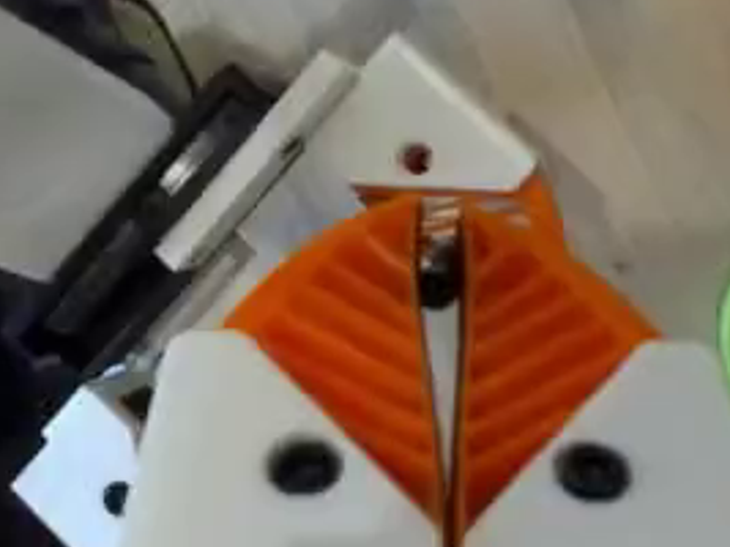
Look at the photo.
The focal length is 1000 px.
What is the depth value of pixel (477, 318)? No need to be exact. The camera is 0.15 meters from pixel (477, 318).
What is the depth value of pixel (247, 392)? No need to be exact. The camera is 0.13 meters from pixel (247, 392).
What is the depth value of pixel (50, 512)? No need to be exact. The camera is 0.30 meters from pixel (50, 512).
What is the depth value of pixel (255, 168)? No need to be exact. The camera is 0.26 meters from pixel (255, 168).
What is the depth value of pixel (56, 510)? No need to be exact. The camera is 0.30 meters from pixel (56, 510).
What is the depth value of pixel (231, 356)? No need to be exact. The camera is 0.14 meters from pixel (231, 356).
